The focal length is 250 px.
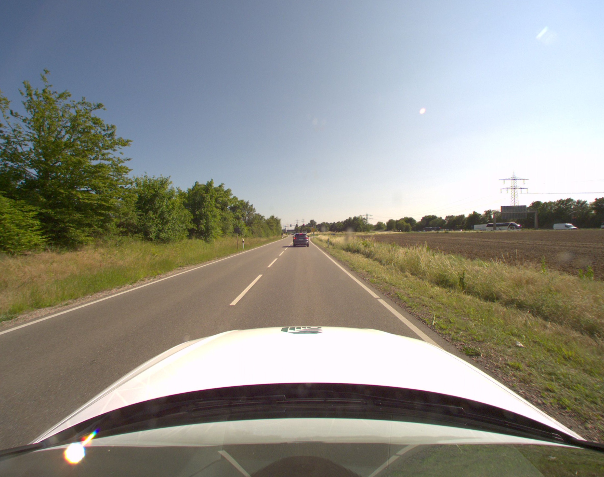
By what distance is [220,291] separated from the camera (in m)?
6.52

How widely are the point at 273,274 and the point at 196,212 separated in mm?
16583

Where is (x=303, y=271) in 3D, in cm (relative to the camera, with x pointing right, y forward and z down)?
(4, 995, 129)

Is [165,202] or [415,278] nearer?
[415,278]

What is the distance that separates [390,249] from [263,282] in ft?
33.8

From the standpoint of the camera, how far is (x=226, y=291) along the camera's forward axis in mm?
6538

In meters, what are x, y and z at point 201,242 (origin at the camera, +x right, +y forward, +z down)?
(-9.52, 23.14, 0.33)

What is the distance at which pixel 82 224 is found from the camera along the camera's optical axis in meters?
11.0

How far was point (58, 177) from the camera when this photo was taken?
33.4ft

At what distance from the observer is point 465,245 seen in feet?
77.8

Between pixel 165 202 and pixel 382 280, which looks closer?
pixel 382 280

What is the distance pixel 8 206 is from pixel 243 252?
13677 millimetres

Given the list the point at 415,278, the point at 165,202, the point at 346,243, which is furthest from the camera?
the point at 346,243

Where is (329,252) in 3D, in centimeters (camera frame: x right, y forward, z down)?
(215, 1965, 107)

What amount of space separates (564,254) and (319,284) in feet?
55.5

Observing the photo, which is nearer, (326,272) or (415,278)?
(415,278)

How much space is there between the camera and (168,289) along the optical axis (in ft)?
22.7

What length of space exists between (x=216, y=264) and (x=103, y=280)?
535 cm

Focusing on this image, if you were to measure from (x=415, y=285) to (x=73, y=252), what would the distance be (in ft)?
44.6

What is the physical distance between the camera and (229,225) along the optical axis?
31.5 metres

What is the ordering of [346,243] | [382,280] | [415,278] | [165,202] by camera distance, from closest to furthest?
1. [382,280]
2. [415,278]
3. [165,202]
4. [346,243]

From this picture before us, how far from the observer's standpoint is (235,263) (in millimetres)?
12938

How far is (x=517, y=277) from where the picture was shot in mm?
6408
